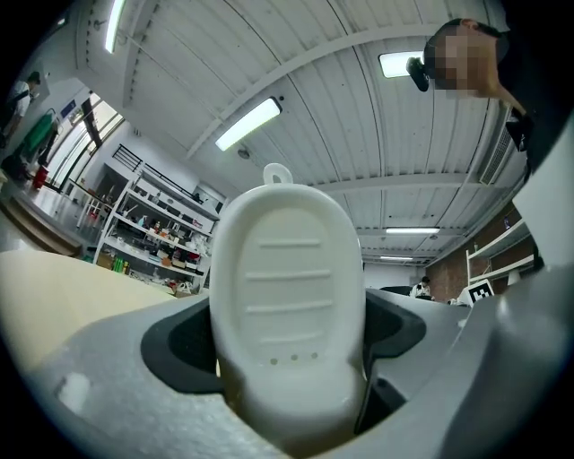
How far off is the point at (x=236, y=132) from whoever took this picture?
Around 1.396 m.
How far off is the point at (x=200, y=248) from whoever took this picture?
Around 2.211 m.
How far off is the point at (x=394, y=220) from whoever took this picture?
Around 2.748 m.
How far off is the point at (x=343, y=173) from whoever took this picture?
Around 2.051 m.
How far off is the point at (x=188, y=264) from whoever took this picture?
Around 2.026 m.
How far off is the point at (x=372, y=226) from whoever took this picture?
Around 3.234 m.
